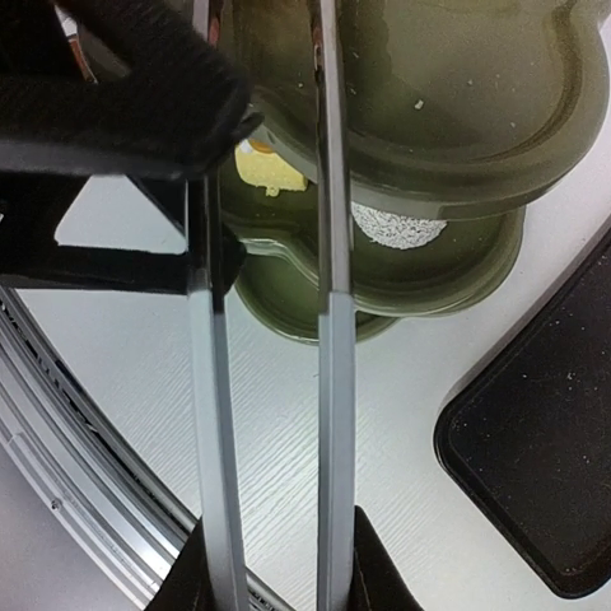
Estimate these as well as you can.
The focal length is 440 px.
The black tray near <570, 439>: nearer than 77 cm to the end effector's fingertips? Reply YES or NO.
YES
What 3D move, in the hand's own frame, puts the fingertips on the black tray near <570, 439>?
right: 24.4 cm, down: 15.0 cm and forward: 16.1 cm
